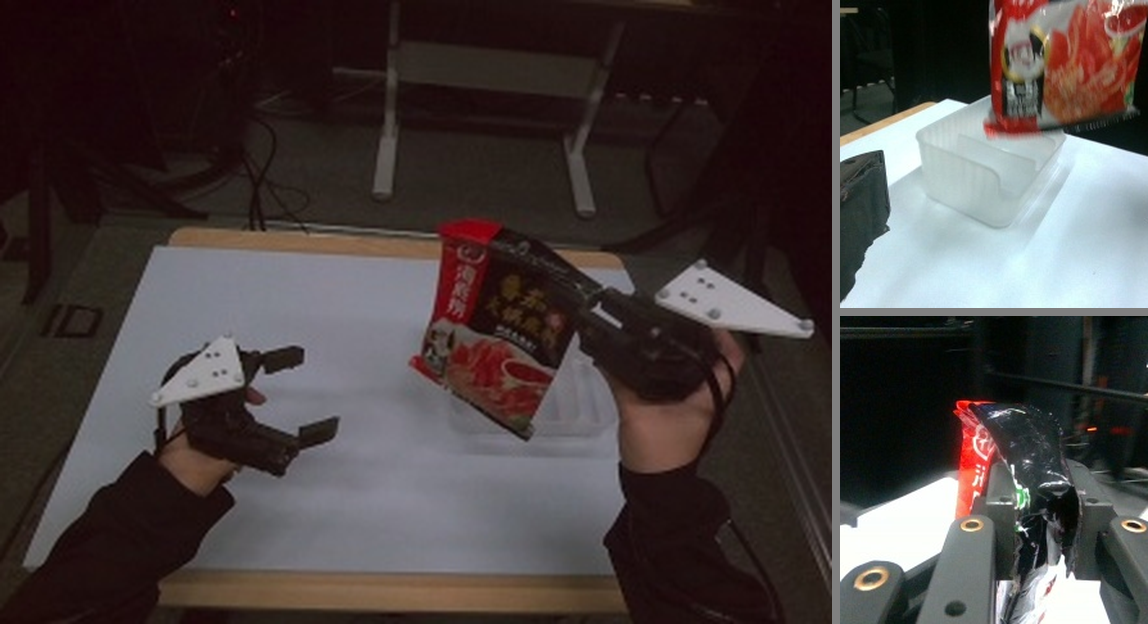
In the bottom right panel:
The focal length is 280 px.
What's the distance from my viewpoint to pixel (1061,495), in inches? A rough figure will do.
3 inches
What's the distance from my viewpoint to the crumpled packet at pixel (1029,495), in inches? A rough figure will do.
3 inches
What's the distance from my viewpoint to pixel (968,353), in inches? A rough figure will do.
61 inches
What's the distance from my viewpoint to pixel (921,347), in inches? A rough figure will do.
51 inches
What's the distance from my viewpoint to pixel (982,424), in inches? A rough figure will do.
5 inches
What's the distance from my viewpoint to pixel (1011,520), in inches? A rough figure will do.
3 inches
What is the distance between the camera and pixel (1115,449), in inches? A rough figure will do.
85 inches
